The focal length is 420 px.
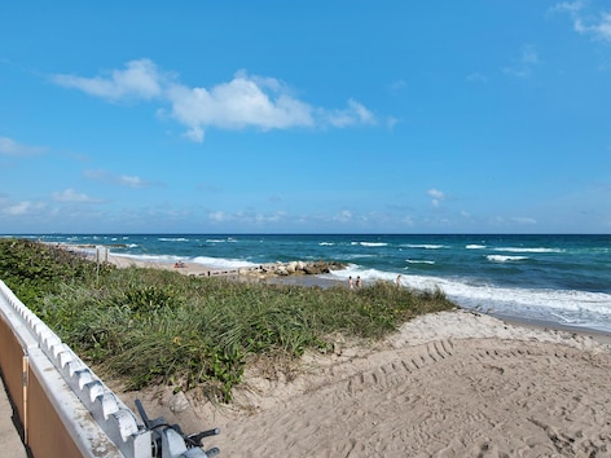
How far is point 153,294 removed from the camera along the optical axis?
308 inches

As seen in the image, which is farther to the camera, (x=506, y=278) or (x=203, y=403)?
(x=506, y=278)

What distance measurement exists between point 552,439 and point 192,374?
4212 mm

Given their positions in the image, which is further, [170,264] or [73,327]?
[170,264]

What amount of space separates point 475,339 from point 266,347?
16.2 ft

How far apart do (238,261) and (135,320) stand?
33.6 m

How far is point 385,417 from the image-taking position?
494 cm

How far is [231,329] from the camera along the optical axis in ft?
20.8

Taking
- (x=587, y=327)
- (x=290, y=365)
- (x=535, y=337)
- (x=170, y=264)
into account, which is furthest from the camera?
(x=170, y=264)

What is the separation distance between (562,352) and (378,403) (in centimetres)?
514

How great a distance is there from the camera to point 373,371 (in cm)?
630

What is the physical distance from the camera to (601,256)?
38.1 metres

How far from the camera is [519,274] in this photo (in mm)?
25023

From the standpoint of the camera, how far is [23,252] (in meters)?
12.4

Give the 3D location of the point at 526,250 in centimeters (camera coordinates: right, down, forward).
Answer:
(2830, 284, 5232)

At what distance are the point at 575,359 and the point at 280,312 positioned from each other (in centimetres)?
574

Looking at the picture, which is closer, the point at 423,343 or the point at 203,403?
the point at 203,403

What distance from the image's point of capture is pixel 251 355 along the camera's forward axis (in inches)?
238

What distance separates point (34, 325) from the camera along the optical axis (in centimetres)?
355

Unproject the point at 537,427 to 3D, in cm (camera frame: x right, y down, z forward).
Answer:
(263, 226, 457)

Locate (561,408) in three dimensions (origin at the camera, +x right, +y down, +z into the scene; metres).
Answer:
(3.25, 2.28, 5.11)

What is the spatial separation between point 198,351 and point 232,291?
4034 mm

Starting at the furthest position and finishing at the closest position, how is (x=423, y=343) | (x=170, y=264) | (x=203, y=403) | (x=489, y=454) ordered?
(x=170, y=264)
(x=423, y=343)
(x=203, y=403)
(x=489, y=454)
